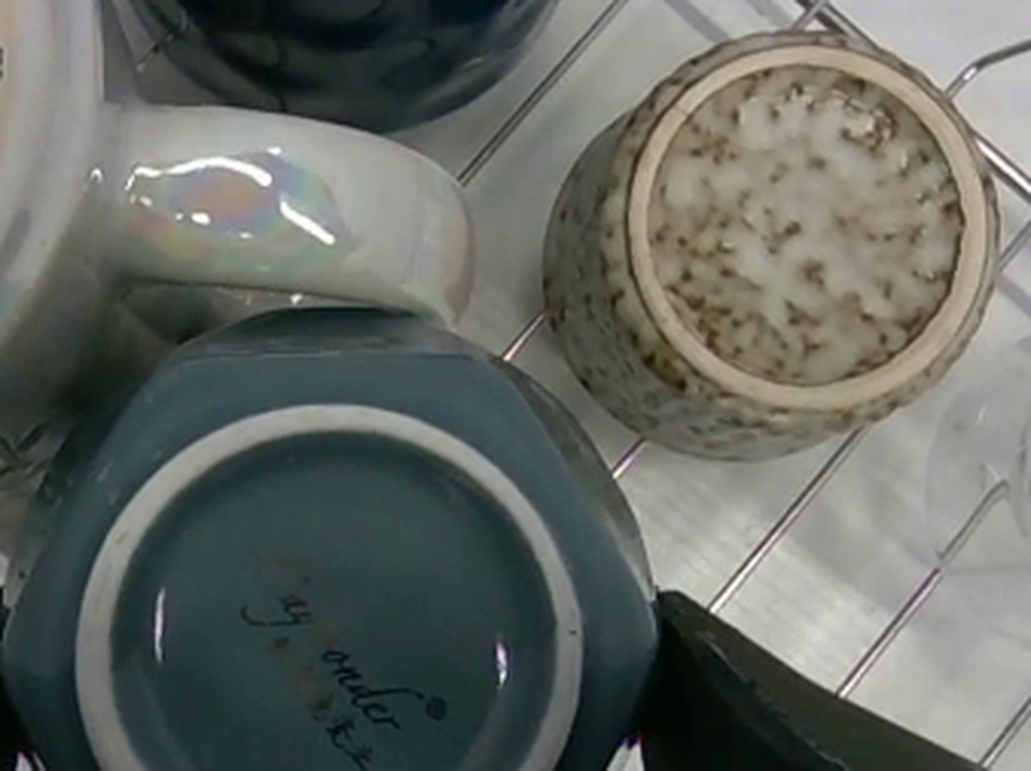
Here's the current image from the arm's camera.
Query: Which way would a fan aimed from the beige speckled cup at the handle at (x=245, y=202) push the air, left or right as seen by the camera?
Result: Left
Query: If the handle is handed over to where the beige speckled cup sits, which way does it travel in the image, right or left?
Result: Right
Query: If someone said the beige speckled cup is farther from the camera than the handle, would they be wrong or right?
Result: Right
